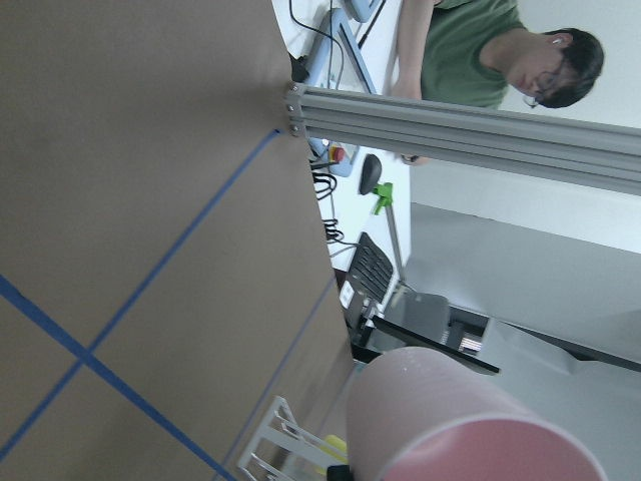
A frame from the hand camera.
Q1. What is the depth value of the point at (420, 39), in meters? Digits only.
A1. 1.170

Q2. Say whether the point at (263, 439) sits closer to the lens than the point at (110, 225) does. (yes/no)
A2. no

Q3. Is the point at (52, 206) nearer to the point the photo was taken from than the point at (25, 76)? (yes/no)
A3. no

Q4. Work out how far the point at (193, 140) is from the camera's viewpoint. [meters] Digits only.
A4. 0.502

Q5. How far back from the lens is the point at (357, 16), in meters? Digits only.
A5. 0.889

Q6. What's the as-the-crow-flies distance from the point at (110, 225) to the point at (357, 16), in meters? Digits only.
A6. 0.672

